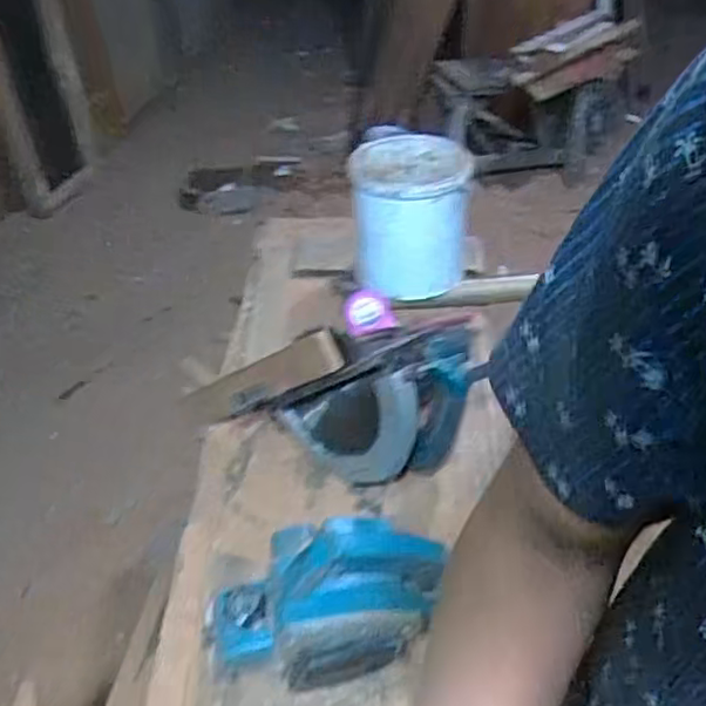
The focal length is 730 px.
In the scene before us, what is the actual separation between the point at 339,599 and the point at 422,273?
1.816ft

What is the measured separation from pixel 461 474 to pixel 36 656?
57.85 inches

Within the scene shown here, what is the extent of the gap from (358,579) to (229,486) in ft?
0.881

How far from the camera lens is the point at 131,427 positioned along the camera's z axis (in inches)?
93.26

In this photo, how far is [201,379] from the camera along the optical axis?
7.198ft

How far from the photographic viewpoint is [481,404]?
98.7 centimetres

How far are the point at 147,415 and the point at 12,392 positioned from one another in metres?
0.412

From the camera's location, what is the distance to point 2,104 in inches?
100.85

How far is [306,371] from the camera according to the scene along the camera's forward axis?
2.812ft

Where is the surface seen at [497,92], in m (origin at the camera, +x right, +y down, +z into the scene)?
(0.542, -0.977, 2.744)

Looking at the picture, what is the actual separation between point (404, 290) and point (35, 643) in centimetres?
143.4

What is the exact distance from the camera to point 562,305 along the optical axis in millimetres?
323

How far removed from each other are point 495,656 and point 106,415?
214.9 cm

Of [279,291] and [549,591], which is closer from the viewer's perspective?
[549,591]

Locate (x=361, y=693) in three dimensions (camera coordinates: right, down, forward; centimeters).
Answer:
(0.9, 34.8, 75.0)

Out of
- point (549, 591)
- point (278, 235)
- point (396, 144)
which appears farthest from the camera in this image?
point (278, 235)

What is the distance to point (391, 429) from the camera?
862mm

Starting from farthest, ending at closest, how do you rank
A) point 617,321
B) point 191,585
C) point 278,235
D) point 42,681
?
point 42,681
point 278,235
point 191,585
point 617,321

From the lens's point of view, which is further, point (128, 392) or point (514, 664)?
point (128, 392)

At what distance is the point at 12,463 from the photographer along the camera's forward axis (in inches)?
88.06

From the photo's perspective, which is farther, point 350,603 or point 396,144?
point 396,144

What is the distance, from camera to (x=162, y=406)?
237.8 centimetres

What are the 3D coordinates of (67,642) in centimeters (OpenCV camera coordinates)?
(-74.0, 74.9, 190.0)
